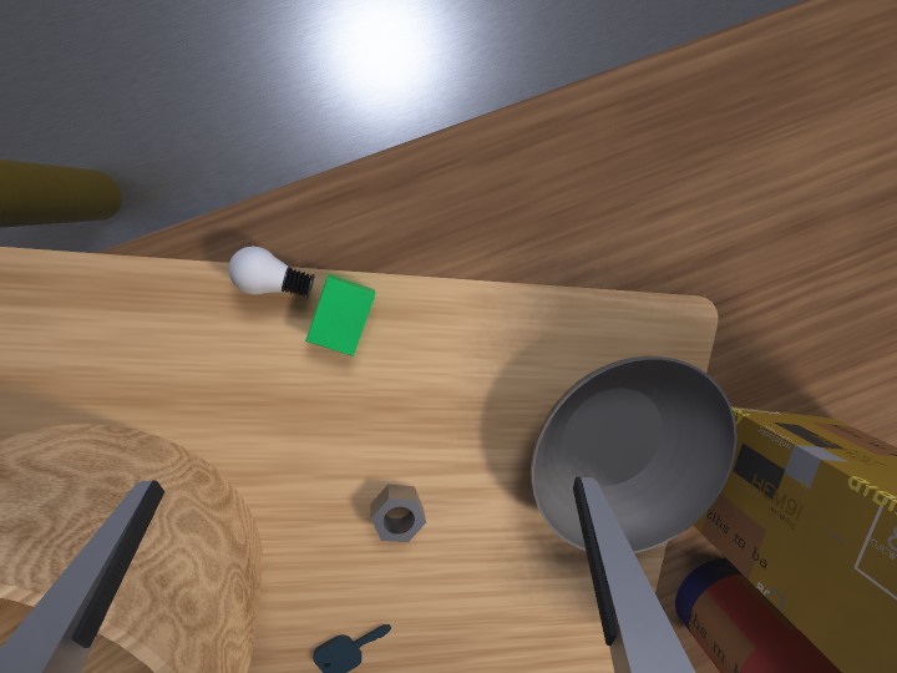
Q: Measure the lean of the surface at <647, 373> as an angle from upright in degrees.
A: Approximately 51 degrees.
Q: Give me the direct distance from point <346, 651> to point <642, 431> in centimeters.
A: Approximately 21 cm.
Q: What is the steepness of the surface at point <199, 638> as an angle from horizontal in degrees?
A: Approximately 88 degrees.
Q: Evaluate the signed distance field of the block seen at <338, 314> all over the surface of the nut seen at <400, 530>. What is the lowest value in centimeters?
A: Approximately 8 cm.
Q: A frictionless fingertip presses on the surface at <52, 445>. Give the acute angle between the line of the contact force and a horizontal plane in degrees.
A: Approximately 6 degrees.
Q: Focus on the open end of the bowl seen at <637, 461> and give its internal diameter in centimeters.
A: Approximately 11 cm.
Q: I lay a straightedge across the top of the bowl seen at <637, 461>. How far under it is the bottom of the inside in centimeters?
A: Approximately 3 cm.
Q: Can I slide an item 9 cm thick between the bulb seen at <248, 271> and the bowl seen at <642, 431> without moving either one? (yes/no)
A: Yes.
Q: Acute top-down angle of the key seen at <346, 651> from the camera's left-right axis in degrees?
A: Approximately 28 degrees.
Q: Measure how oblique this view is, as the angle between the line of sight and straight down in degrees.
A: Approximately 18 degrees.
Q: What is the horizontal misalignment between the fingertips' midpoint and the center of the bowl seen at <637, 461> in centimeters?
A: Approximately 15 cm.
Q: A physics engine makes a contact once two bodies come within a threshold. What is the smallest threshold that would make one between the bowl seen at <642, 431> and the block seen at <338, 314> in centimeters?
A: Approximately 10 cm.
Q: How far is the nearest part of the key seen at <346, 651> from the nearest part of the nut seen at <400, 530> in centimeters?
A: Approximately 7 cm.
